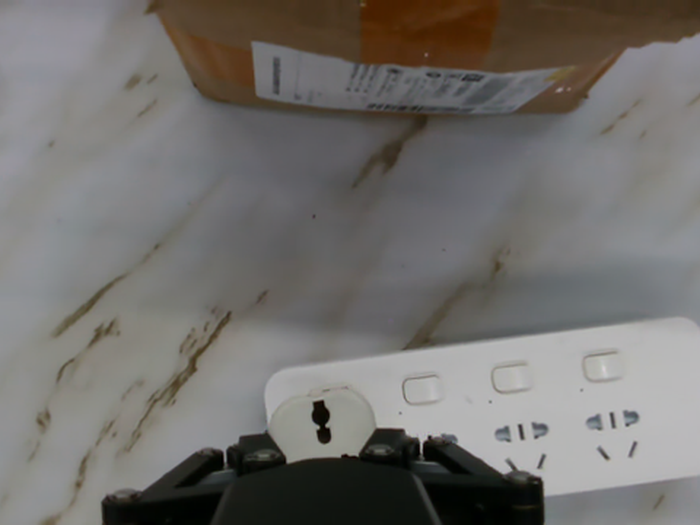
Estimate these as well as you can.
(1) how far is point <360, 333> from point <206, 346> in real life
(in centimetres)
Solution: Estimated: 8.1 cm.
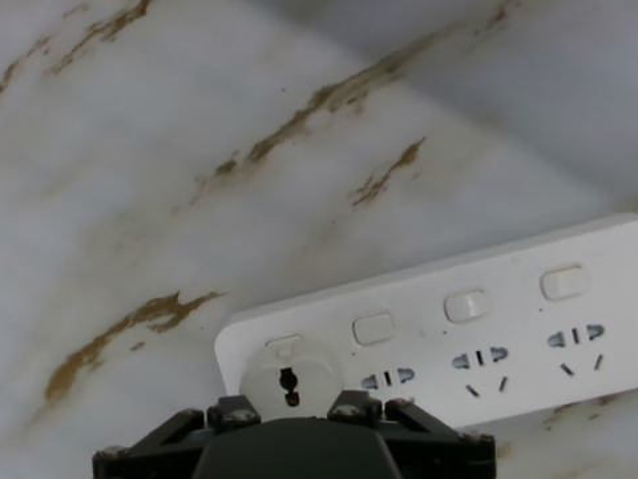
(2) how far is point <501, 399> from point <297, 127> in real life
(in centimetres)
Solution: Estimated: 15.9 cm.
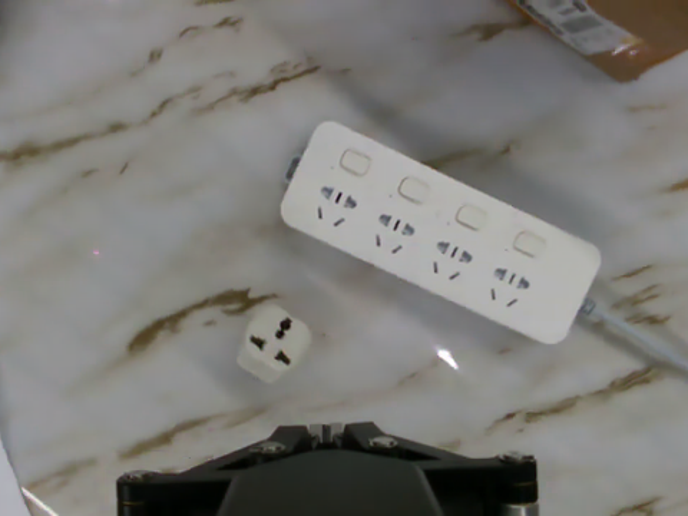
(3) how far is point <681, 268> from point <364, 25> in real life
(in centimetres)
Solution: Estimated: 28.2 cm.
